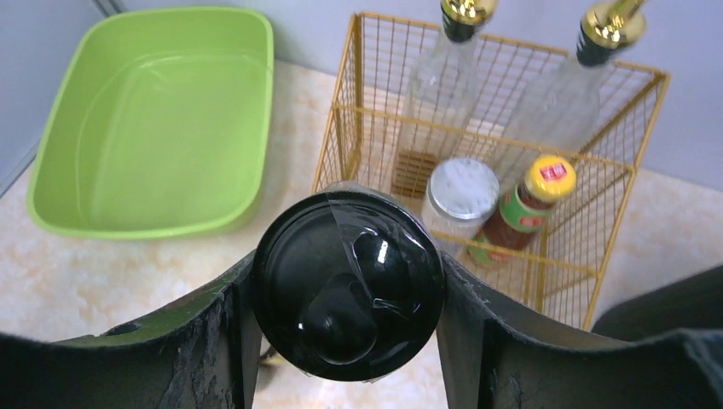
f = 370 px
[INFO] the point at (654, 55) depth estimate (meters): 0.387
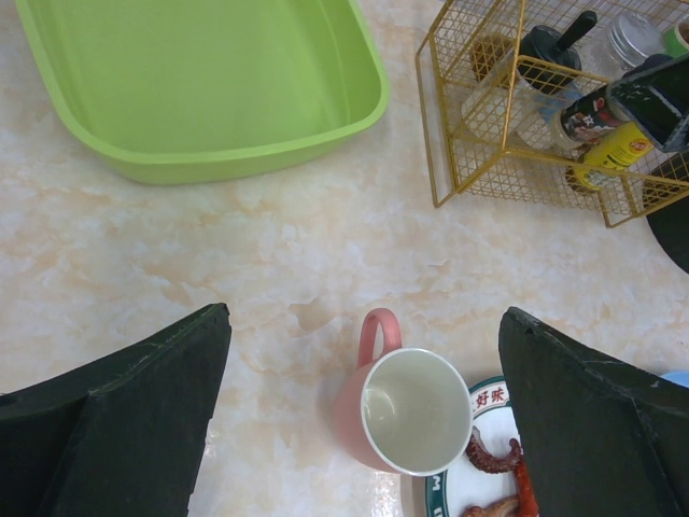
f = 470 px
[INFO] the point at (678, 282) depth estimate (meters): 0.584
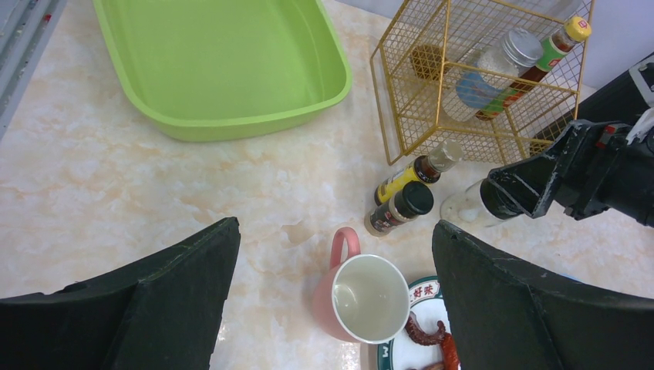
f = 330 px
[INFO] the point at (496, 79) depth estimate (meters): 0.464
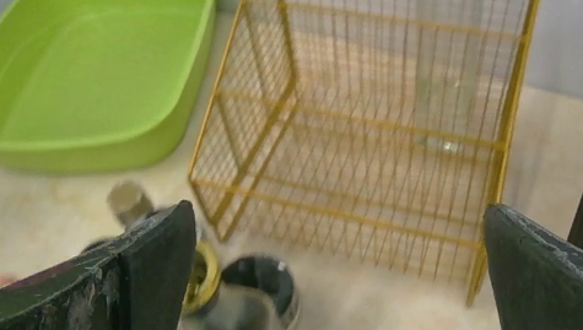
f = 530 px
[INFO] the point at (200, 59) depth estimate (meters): 0.666
